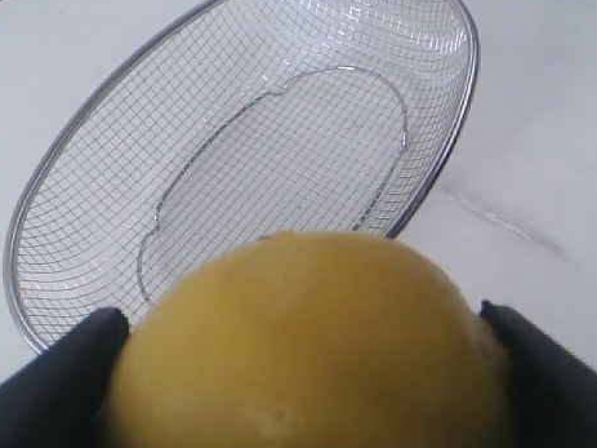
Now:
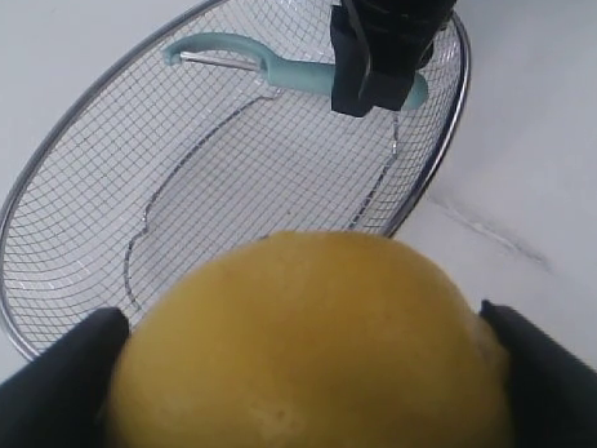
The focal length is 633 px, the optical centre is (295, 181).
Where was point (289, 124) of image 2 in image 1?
[298, 119]
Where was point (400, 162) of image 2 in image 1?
[410, 153]
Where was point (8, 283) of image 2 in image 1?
[22, 284]
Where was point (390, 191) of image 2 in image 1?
[400, 183]
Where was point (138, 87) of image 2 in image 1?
[146, 86]
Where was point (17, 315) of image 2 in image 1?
[32, 315]
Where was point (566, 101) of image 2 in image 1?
[577, 87]
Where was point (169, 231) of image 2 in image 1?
[181, 229]
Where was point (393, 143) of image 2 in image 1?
[403, 135]
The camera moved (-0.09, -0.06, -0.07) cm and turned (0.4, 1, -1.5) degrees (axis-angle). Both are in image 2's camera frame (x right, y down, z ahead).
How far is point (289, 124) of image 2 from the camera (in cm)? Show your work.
Same point in image 1: (298, 119)
Lens distortion: small
With the camera's turn undone = (298, 119) rotated by (-0.4, -1, 1.5) degrees = (289, 123)
Parallax in y = 123 - 124 = -1 px, too small to triangulate
Estimated depth ~ 42.4 cm
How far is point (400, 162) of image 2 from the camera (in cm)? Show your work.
Same point in image 1: (410, 153)
Lens distortion: small
With the camera's turn undone = (410, 153) rotated by (-0.4, -1, 1.5) degrees = (399, 160)
Parallax in y = 160 - 162 = -2 px, too small to triangulate
Estimated depth ~ 38.4 cm
